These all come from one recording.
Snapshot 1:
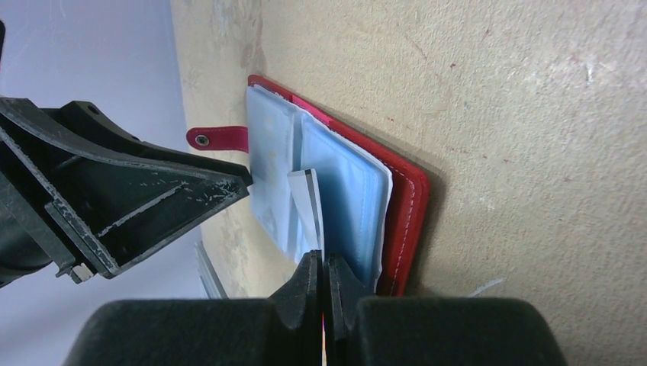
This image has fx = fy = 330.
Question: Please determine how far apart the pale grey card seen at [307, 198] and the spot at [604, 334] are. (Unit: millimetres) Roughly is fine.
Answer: 104

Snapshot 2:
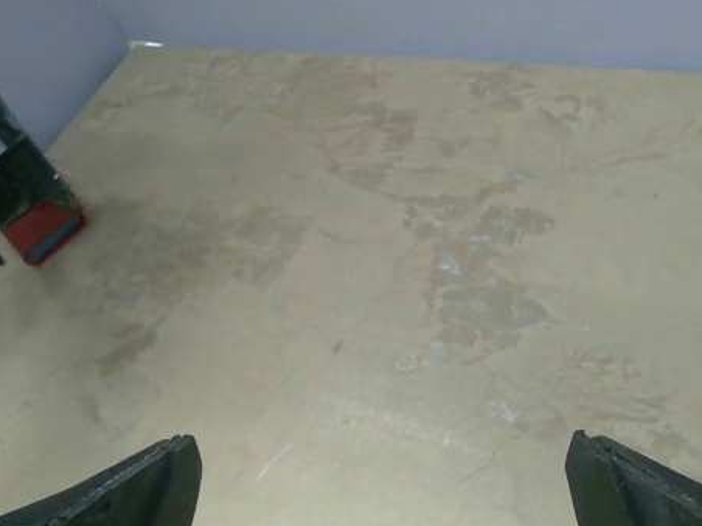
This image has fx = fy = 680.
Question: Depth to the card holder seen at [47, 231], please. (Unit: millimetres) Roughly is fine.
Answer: 692

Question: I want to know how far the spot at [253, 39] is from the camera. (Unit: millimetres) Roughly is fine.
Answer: 801

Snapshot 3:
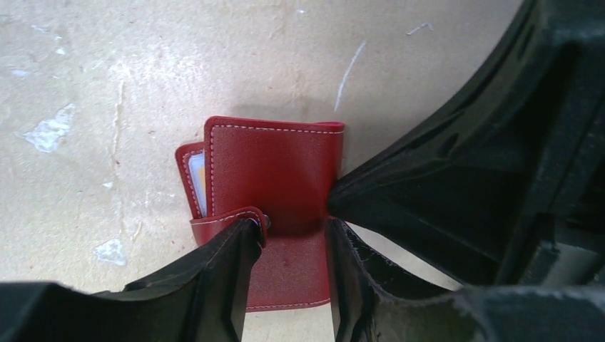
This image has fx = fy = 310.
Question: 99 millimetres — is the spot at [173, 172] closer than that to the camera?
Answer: No

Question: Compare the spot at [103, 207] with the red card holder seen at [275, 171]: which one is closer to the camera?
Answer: red card holder seen at [275, 171]

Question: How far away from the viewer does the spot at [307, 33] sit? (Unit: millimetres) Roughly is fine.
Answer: 144

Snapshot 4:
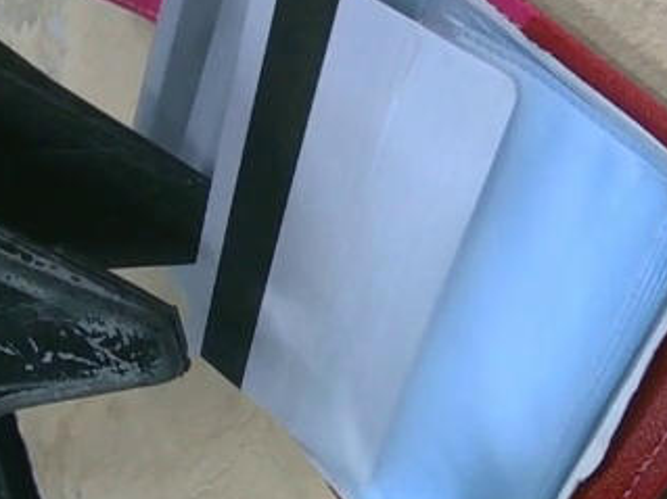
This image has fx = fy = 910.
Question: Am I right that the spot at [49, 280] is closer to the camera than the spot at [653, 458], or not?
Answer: No

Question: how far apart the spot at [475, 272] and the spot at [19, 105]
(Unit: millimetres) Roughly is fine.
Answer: 93

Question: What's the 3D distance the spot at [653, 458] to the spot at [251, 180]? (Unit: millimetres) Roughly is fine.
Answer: 92

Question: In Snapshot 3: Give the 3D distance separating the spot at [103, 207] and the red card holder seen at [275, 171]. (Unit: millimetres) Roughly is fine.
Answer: 99

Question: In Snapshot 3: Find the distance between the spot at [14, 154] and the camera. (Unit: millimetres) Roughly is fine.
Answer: 147

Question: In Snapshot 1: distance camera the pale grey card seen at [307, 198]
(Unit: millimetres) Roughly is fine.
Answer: 143

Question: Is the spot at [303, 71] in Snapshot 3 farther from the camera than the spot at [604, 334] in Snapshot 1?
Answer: Yes

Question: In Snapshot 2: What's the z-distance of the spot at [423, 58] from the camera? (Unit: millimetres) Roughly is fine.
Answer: 698

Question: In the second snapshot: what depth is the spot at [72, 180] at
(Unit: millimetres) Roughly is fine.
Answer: 764

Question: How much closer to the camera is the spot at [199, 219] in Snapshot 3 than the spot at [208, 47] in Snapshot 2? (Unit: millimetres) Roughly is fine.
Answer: 690

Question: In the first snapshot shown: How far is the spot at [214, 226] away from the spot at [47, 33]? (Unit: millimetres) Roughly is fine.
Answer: 304

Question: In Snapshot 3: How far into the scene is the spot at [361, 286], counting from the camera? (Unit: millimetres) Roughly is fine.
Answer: 71

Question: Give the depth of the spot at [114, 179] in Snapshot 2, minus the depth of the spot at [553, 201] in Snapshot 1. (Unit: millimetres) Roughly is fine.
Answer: 664

